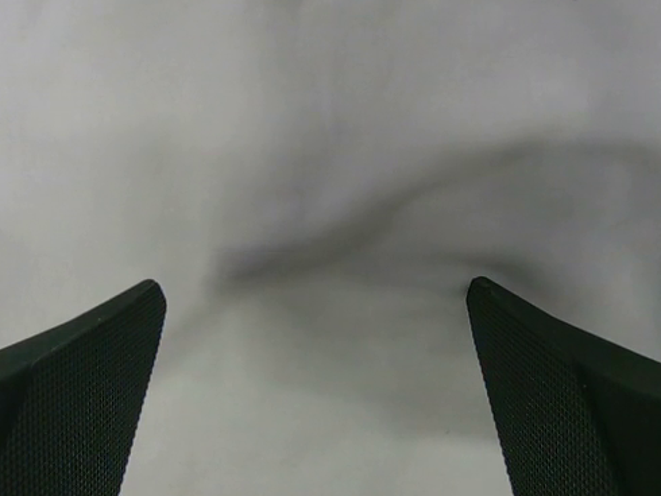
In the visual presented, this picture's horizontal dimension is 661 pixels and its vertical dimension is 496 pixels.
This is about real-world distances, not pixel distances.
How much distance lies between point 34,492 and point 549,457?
8.9 cm

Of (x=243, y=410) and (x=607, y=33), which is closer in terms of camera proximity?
(x=607, y=33)

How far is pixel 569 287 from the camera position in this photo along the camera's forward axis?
141 millimetres

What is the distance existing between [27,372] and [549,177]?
0.12 metres

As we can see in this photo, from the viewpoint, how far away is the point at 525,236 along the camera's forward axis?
139mm

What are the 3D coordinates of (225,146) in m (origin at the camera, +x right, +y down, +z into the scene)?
(-0.031, -0.030, 0.156)

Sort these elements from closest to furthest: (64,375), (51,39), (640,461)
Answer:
1. (640,461)
2. (64,375)
3. (51,39)

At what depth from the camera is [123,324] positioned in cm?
12.4

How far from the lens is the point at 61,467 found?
0.319 feet

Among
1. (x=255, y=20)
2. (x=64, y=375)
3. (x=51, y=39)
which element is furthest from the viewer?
(x=51, y=39)

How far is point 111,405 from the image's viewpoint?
0.12 meters

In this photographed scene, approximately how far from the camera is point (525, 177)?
0.13 meters

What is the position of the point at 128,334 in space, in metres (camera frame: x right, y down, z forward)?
(-0.048, 0.021, 0.126)

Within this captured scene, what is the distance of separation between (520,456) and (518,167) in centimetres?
6.8

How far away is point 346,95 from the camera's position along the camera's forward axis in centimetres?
13.9

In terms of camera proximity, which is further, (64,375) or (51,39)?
(51,39)

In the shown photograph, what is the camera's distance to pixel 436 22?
12.6cm

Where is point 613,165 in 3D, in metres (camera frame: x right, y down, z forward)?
(0.068, -0.020, 0.126)

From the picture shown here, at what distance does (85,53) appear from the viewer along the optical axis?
0.522ft

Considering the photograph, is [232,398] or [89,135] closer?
[89,135]

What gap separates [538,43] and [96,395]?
0.12m

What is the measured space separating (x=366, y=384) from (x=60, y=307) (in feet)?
0.40

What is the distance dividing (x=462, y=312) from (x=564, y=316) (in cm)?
2.7
